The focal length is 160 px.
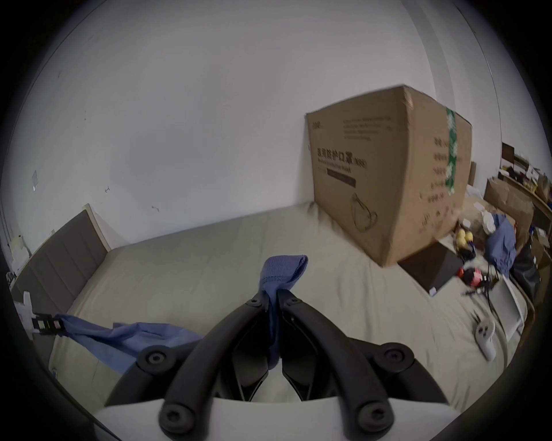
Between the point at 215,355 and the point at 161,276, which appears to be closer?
the point at 215,355

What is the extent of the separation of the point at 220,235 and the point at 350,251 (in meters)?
0.557

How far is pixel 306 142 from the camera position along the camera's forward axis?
0.800m

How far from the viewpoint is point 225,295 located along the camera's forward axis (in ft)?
1.390

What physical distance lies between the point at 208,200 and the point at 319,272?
671 mm

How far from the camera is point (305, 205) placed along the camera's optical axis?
91.0cm

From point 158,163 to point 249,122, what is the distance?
0.520 m

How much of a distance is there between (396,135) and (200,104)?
32.05 inches

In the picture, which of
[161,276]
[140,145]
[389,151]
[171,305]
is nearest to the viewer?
[389,151]

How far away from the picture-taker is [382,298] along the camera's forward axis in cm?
33.0

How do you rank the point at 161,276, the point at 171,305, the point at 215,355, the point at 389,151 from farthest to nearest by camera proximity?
the point at 161,276, the point at 171,305, the point at 389,151, the point at 215,355

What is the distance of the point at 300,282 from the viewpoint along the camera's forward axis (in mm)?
436

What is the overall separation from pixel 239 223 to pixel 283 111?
2.016 ft

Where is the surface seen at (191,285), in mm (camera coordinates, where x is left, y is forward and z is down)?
(277, 466, 212)

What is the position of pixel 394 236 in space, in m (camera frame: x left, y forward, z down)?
(-0.323, 0.368, 0.041)

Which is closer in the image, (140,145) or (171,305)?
(171,305)

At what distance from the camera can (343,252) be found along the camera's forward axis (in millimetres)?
518

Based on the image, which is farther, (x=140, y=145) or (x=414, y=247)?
(x=140, y=145)

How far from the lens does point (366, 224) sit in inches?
19.05

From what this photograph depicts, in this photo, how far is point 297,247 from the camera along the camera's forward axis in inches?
22.87

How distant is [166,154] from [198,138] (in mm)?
194

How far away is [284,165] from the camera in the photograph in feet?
2.735

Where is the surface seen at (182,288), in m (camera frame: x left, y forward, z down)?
(0.309, 0.456, 0.223)
